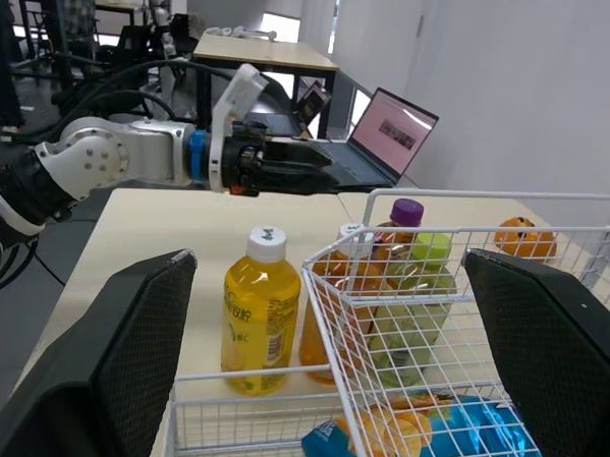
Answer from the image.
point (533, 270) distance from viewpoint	7.9 centimetres
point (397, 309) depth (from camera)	30.6 centimetres
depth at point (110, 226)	55.8 centimetres
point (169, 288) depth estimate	8.3 centimetres
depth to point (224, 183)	36.1 centimetres
